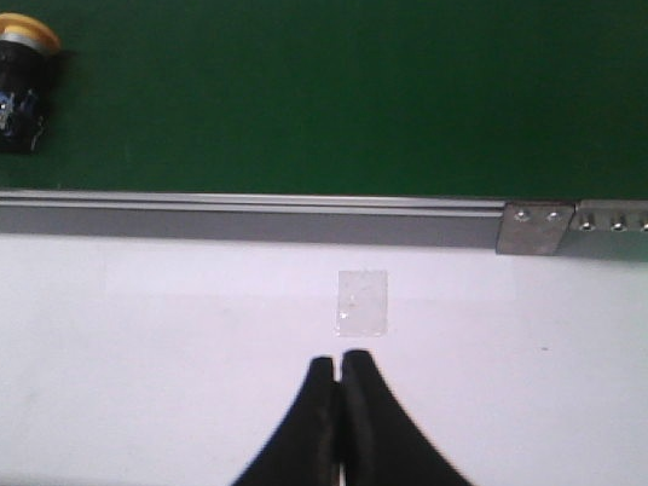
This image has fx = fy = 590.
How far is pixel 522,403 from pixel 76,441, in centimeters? 25.5 centimeters.
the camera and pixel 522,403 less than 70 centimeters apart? Yes.
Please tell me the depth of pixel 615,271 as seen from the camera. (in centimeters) 33.9 centimeters.
